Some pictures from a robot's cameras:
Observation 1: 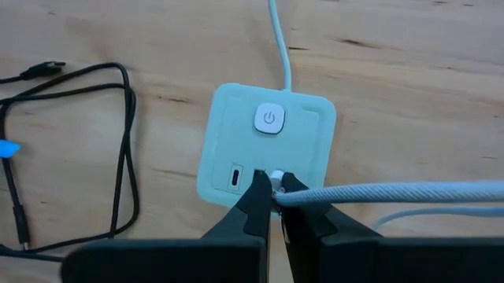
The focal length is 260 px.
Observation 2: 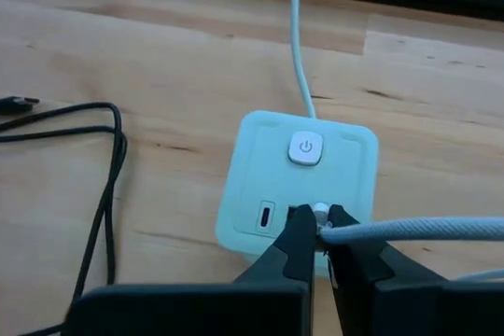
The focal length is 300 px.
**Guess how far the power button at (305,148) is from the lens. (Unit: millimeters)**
The power button at (305,148) appears at a camera distance of 137 mm.

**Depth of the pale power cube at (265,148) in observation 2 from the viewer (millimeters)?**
From the lens, the pale power cube at (265,148) in observation 2 is about 139 mm away.

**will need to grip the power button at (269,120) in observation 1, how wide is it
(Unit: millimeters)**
Width-wise, the power button at (269,120) in observation 1 comes in at 15 mm.

